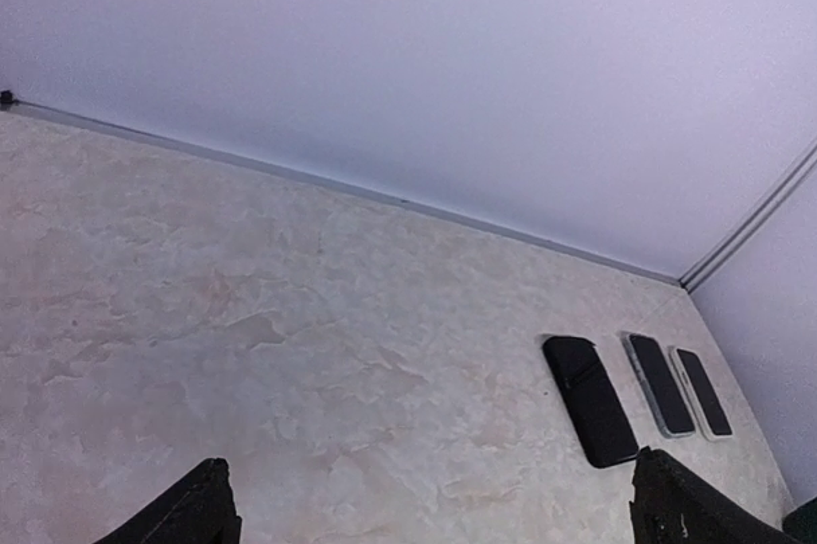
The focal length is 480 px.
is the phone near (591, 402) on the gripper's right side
yes
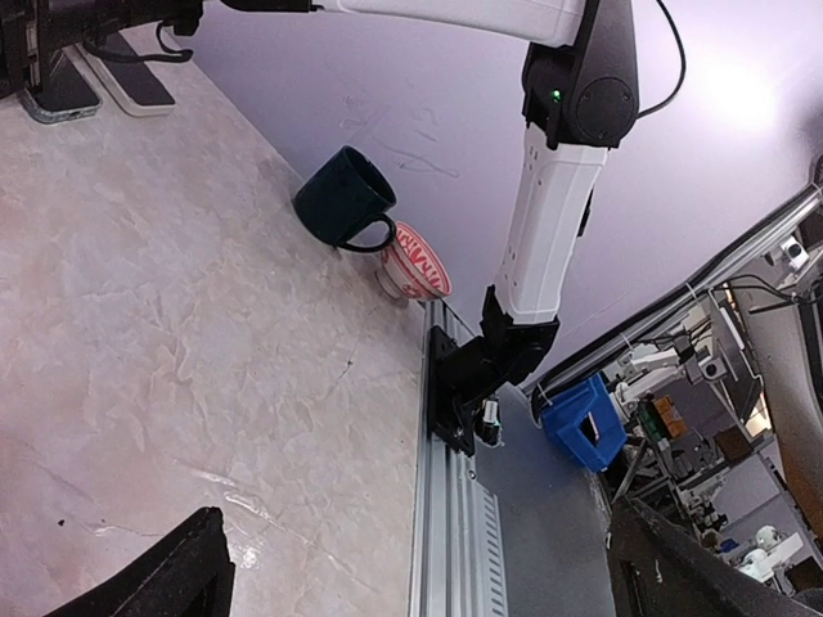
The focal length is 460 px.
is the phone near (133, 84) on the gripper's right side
no
